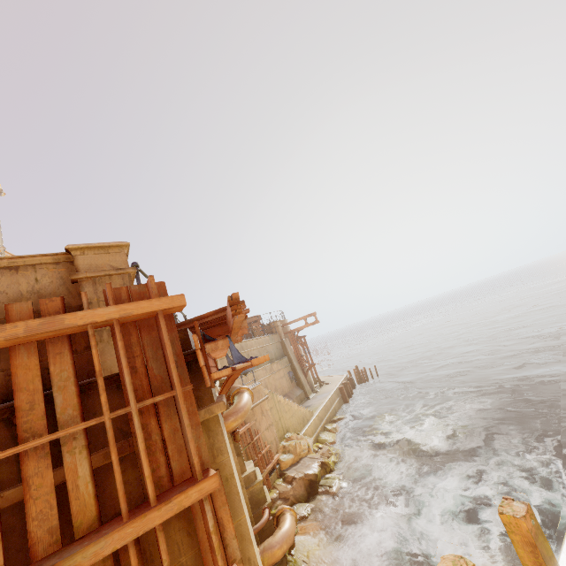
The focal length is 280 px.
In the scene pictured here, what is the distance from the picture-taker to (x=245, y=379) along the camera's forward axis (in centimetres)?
1748

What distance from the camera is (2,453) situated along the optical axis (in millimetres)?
2186

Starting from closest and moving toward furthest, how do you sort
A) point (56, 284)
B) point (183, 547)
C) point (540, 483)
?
point (183, 547), point (56, 284), point (540, 483)

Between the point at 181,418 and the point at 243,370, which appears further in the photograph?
the point at 243,370

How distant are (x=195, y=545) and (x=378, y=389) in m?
29.1

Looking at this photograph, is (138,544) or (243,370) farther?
(243,370)

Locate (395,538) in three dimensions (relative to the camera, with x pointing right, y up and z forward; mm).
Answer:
(3508, -7938, 8805)

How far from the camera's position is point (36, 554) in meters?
2.21

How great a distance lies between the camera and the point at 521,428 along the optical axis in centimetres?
1305

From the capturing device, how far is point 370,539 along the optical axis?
8773 mm

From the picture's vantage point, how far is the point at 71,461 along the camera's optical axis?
2496mm

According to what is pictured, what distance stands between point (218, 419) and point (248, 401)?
5.29m

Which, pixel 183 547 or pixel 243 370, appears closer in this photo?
pixel 183 547

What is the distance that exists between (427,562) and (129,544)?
923 cm

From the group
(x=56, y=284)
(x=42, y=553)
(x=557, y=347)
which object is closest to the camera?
(x=42, y=553)

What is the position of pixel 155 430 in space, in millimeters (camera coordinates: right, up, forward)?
(-1302, -1500, 2883)

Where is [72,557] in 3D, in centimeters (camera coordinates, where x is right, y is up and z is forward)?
(-157, -205, 211)

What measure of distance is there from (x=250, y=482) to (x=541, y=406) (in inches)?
608

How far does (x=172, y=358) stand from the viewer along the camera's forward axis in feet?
9.78

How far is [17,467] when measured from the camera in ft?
7.87

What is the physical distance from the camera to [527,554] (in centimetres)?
440

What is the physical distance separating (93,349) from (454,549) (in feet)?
35.1

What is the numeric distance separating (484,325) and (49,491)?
54157 mm
